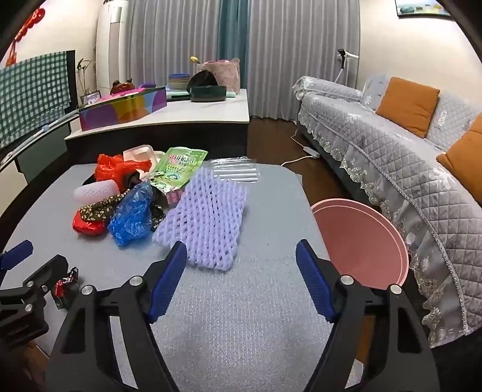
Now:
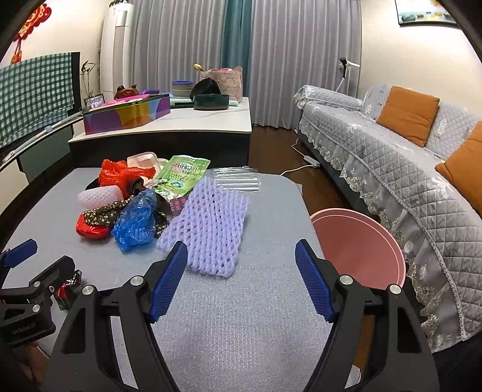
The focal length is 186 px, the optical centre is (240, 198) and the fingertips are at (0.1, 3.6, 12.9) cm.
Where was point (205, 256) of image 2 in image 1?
[202, 249]
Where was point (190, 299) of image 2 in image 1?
[187, 294]
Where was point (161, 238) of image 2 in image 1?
[157, 231]
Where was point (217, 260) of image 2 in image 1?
[215, 254]
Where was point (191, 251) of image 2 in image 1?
[188, 244]
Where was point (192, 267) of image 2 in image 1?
[189, 260]
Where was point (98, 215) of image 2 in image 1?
[94, 210]
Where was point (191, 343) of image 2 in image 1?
[189, 339]
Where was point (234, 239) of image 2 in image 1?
[233, 231]
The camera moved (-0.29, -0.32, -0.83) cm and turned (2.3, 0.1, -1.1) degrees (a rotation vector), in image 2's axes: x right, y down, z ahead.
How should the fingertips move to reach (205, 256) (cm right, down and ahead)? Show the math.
Match in image 1: (202, 249)
Lens distortion: small
Without the rotation = (202, 249) rotated by (-2.3, -0.1, 1.1) degrees = (200, 256)
Parallax in x = 200 - 205 = -5 px, too small to triangulate
Depth: about 21.1 cm
Right of the camera: about -4.3 cm
Down from the camera: about 7.0 cm
Offset = (right, down, depth) - fingertips = (-4.3, 7.0, 21.1) - (0.1, 3.6, 12.9) = (-4.4, 3.4, 8.2) cm
Between the fingers? no
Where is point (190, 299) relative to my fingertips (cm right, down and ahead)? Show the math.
Match in image 1: (187, 294)
Lens distortion: too large to triangulate
Depth: about 18.3 cm
Right of the camera: about -5.8 cm
Down from the camera: about 11.5 cm
Offset = (right, down, depth) - fingertips = (-5.8, 11.5, 18.3) - (0.1, 3.6, 12.9) = (-5.9, 7.9, 5.4) cm
Between the fingers? no
